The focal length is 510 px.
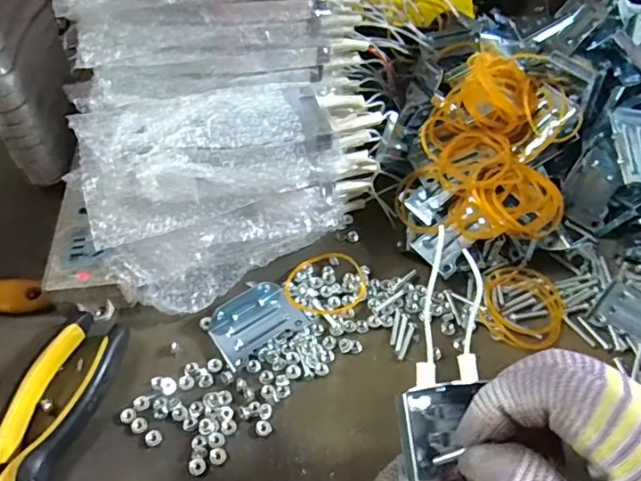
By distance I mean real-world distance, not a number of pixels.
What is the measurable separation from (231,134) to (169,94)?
0.063m

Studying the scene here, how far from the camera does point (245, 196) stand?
0.314 meters

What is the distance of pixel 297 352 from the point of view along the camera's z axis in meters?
0.328

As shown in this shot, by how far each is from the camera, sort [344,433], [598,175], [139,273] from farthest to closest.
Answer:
[598,175] → [139,273] → [344,433]

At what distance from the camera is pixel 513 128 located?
364 mm

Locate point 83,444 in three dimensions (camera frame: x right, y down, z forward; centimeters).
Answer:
(-13.7, 11.8, 29.3)

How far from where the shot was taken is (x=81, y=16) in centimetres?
30.3

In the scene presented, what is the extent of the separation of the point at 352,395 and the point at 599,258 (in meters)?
0.214

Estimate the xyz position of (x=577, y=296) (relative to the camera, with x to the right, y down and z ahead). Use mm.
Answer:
(180, 39, 356)

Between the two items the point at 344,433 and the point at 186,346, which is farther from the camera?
the point at 186,346

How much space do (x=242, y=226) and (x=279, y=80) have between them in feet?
0.344

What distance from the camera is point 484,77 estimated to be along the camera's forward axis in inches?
13.78

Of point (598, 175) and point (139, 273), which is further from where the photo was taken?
point (598, 175)

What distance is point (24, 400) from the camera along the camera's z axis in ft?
0.963

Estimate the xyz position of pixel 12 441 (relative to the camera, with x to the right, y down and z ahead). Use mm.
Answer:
(-171, 112, 282)

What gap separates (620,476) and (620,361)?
0.605 ft

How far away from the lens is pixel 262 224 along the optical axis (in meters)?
0.343

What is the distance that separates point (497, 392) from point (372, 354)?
0.469 feet

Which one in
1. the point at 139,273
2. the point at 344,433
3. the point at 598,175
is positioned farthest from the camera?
the point at 598,175

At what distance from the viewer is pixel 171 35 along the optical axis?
0.317 meters

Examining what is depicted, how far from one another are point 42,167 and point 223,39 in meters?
0.182

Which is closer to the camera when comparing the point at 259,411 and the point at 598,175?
the point at 259,411

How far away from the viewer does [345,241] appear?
0.388 metres
